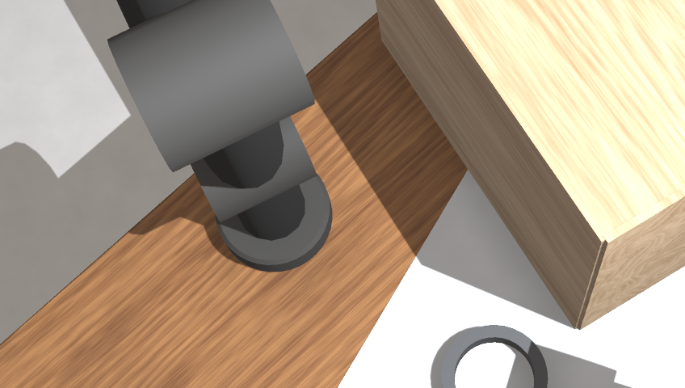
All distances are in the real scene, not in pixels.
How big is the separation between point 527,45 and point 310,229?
1.139ft

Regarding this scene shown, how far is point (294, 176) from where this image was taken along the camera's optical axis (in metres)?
1.212

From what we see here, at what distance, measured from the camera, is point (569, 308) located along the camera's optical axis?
4.334ft

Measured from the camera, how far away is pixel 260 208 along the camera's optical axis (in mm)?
1273

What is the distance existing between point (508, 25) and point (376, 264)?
1.152ft

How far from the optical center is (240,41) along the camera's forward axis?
791 millimetres

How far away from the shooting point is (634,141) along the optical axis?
1084mm

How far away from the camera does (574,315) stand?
4.314ft

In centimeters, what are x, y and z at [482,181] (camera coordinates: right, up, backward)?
(13.8, 1.2, -137.4)

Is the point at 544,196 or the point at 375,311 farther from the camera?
the point at 375,311

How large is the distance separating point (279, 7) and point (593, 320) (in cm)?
98.3

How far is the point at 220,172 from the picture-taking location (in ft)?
3.627

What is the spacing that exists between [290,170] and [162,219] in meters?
0.266

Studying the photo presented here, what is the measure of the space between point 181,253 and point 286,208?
0.526ft

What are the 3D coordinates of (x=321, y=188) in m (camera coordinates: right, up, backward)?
(-0.021, 0.005, -1.383)

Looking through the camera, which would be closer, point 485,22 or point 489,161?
point 485,22

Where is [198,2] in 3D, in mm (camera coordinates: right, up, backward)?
(-84, 111, -810)

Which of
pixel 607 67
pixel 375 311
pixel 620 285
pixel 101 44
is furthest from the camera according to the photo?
pixel 101 44

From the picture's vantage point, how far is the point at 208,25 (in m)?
0.795

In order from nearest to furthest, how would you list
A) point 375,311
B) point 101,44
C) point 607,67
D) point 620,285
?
point 607,67, point 620,285, point 375,311, point 101,44

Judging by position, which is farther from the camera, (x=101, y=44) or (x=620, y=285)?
(x=101, y=44)

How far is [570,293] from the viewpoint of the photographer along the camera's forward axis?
127.6 centimetres

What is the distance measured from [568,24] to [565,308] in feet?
1.077
